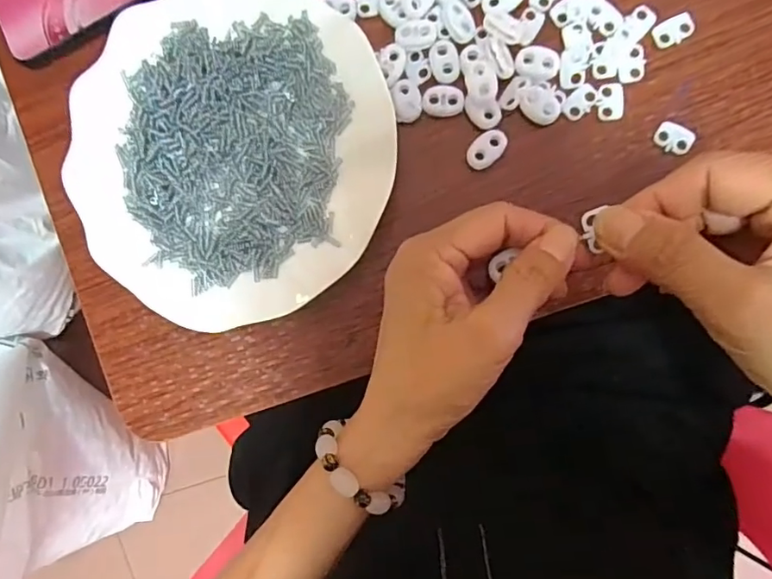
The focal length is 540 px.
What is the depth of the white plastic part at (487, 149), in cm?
29.4
